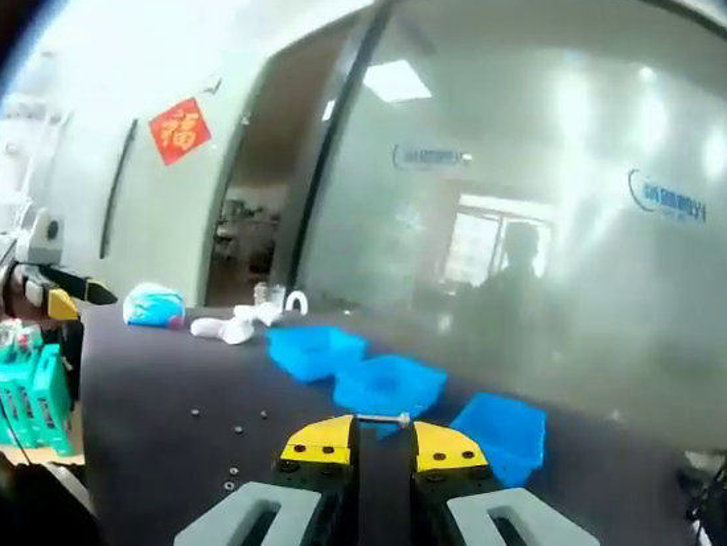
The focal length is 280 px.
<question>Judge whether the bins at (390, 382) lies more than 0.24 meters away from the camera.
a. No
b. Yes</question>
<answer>b</answer>
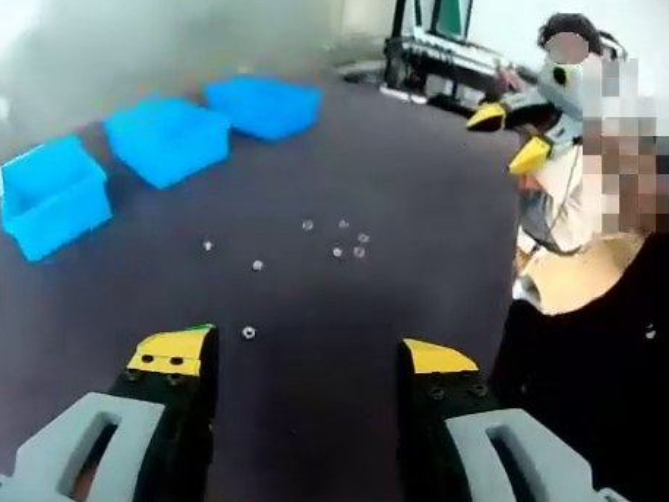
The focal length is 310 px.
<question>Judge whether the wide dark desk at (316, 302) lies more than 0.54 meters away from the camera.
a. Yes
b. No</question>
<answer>b</answer>
